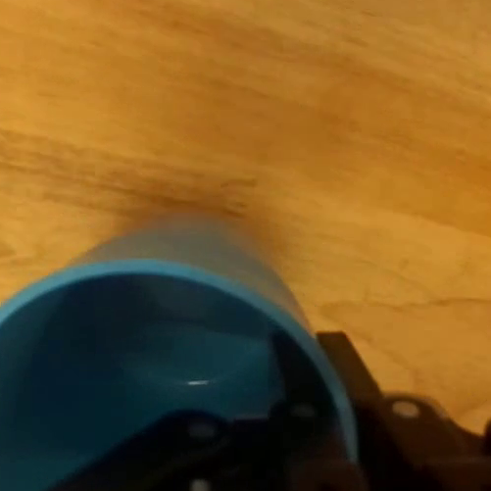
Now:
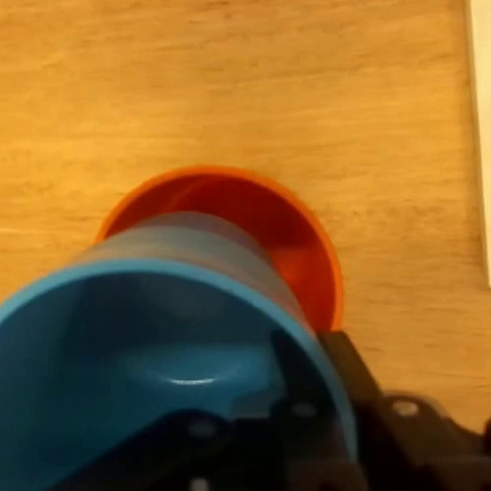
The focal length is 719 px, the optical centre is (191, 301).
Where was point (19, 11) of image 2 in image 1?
out of view
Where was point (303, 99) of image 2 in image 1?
out of view
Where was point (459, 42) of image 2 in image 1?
out of view
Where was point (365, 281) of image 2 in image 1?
out of view
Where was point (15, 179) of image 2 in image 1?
out of view
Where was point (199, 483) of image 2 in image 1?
on the gripper
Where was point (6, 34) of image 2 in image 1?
out of view
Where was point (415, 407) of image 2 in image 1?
on the gripper
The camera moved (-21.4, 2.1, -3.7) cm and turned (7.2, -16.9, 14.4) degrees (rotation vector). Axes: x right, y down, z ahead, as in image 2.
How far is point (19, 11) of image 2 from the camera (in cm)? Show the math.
Same point in image 1: out of view, so can't triangulate
Depth ≈ 28.6 cm
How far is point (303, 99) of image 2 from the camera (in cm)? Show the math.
Same point in image 1: out of view, so can't triangulate
Depth ≈ 27.7 cm
